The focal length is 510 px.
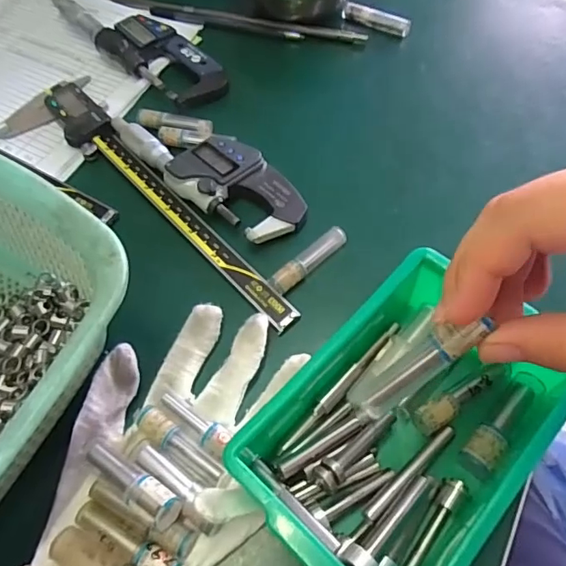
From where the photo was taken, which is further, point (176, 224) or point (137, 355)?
point (176, 224)

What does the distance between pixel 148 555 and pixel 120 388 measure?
8.5 centimetres

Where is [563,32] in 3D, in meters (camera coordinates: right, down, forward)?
(0.225, -0.201, 0.412)

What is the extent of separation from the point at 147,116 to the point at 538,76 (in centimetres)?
30.0

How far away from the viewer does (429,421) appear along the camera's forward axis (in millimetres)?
256

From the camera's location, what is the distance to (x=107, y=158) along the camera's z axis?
36.8 centimetres

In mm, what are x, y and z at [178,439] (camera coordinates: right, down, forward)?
(-54, 81, 267)

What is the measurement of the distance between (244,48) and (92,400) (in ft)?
1.051

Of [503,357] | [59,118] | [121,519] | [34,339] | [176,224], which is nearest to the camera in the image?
[503,357]

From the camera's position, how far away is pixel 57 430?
26.9 cm

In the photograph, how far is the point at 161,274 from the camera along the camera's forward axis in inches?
12.61

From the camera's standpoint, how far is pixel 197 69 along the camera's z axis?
39.8cm

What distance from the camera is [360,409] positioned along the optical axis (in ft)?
0.839

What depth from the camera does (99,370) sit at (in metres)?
0.282

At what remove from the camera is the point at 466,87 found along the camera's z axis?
391 millimetres

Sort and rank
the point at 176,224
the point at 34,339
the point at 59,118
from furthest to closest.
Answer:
the point at 59,118 → the point at 176,224 → the point at 34,339

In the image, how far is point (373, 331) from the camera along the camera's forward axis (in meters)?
0.253

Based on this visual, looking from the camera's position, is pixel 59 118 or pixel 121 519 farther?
pixel 59 118

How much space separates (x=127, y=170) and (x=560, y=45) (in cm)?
34.9

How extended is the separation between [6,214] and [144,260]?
8.2 centimetres

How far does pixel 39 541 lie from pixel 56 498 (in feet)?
0.064

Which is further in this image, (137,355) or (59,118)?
(59,118)

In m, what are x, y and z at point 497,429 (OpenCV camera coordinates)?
(0.104, 0.071, 0.252)
